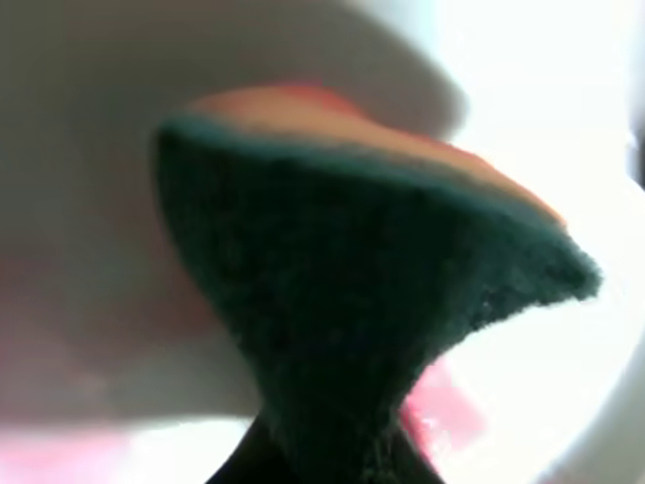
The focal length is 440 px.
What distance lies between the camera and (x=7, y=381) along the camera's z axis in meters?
0.081

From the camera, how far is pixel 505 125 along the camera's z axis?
9.2 centimetres

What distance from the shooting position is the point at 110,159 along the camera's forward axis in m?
0.074

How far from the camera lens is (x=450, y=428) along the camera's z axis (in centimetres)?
11.8

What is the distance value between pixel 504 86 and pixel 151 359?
0.296 ft

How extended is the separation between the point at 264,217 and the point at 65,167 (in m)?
0.036

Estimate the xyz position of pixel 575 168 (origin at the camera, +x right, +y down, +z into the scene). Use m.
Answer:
(0.058, -0.017, 0.099)

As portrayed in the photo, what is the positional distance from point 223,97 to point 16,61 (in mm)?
31

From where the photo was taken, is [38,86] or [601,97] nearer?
[38,86]

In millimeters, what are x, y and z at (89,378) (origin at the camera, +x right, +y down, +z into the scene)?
(-46, 27, 85)

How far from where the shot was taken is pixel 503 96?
0.089 m

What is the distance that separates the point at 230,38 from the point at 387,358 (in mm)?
58

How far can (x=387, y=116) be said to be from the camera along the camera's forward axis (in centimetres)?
8.4

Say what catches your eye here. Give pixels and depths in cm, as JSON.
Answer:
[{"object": "sponge", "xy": [362, 296], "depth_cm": 6.4}]

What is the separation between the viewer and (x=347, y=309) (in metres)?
0.064

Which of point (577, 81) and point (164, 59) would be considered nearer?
point (164, 59)

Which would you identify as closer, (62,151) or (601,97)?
(62,151)

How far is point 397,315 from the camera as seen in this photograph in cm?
6.5
